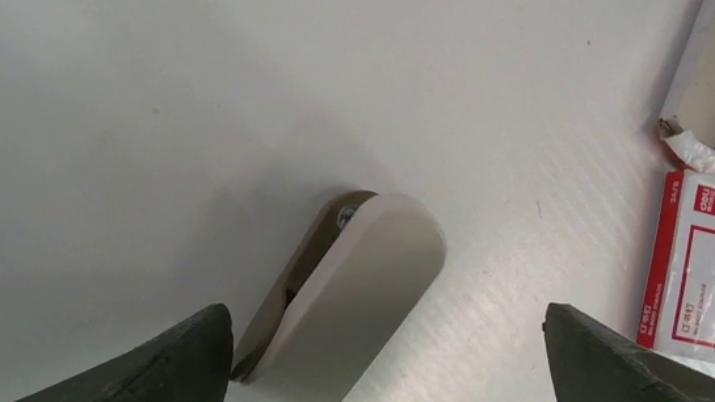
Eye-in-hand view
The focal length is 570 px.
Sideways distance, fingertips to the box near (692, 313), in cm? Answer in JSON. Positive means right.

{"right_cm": 11.0}

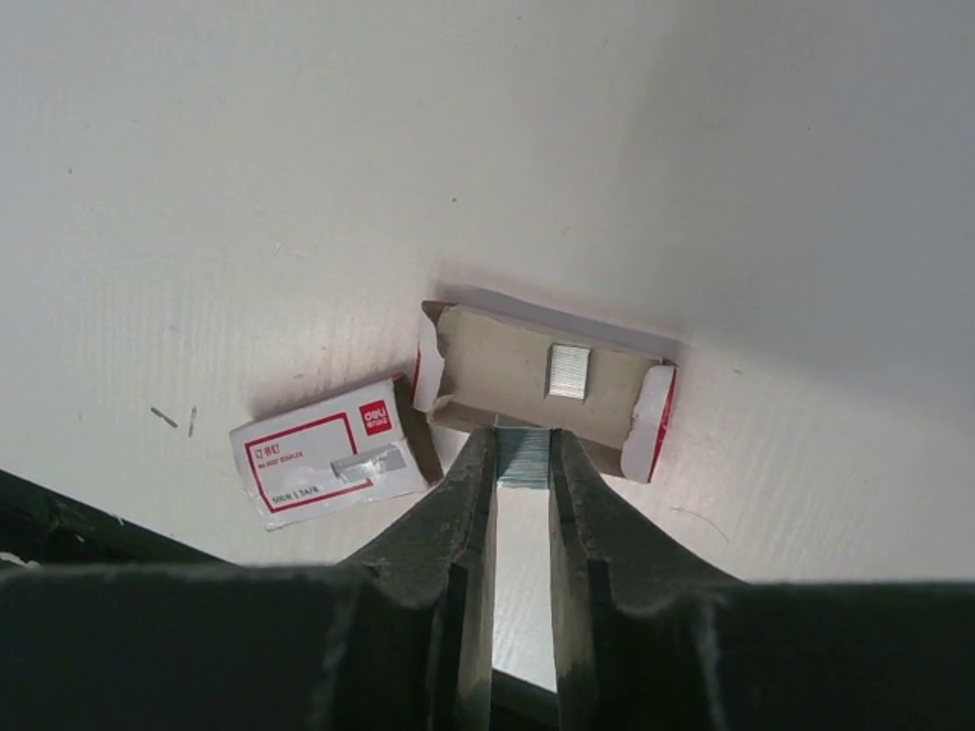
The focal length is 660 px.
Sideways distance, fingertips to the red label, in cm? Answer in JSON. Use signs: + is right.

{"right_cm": -4.8}

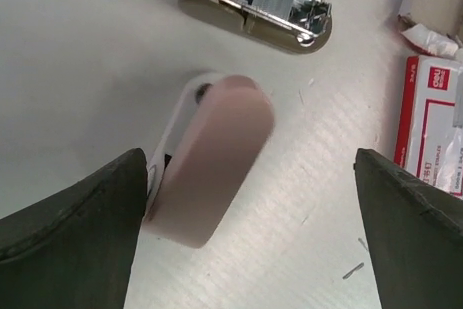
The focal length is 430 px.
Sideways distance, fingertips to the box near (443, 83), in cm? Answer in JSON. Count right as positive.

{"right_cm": 8.8}

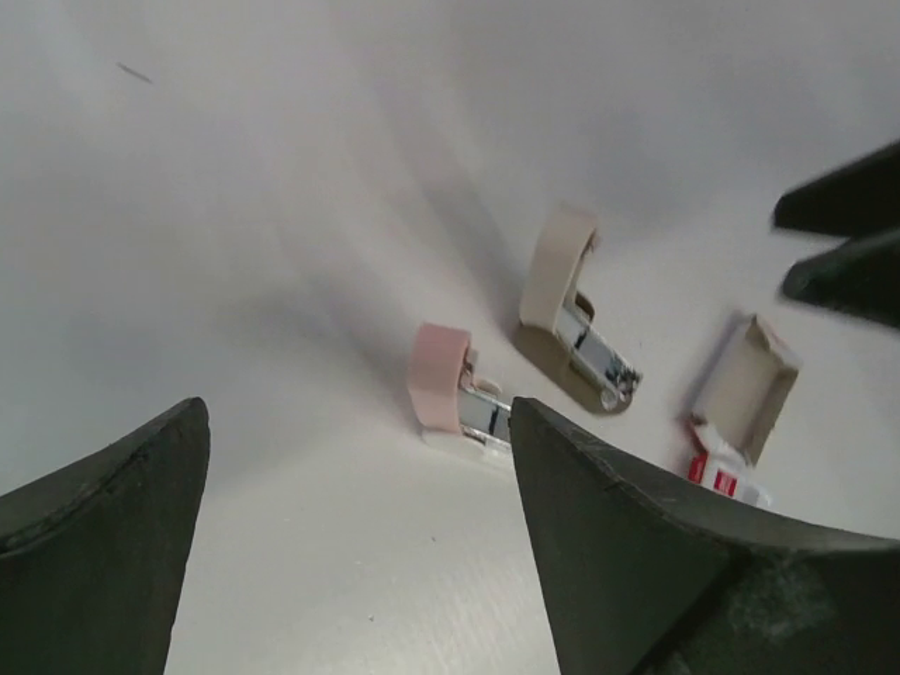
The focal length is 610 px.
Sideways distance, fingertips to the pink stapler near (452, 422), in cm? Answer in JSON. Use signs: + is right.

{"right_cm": 3.3}

